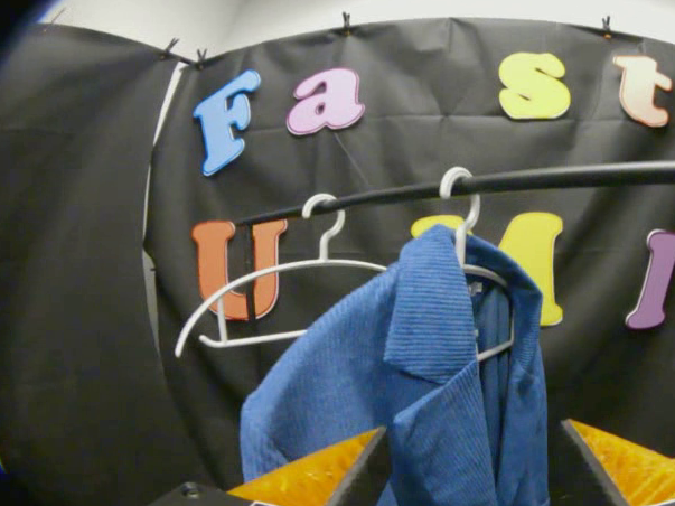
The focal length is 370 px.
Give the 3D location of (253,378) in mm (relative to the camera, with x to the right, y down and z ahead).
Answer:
(-258, 378, 935)

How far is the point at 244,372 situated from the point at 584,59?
1317mm

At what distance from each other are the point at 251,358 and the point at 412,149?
0.730 metres

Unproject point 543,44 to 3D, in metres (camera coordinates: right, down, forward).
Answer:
(0.457, -0.642, 0.673)

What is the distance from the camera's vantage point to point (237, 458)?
977mm

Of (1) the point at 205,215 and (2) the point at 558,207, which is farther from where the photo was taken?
(1) the point at 205,215

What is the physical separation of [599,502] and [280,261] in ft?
2.832

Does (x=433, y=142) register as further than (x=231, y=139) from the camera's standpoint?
No

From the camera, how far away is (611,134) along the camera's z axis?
2.017ft

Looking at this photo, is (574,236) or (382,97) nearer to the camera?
(574,236)

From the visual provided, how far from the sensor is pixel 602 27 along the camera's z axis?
0.615 m

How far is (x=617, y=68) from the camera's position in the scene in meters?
0.605

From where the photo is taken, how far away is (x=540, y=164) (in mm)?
683

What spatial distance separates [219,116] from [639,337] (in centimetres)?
133.2

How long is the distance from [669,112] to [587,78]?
259 millimetres

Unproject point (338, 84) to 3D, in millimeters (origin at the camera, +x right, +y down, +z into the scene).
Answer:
(-35, -496, 860)

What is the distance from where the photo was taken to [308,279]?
85.4cm

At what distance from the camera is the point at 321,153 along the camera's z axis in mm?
864

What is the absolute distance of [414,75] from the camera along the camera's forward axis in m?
0.796

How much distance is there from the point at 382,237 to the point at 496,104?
0.447m

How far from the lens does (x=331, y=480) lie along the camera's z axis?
9.9 cm
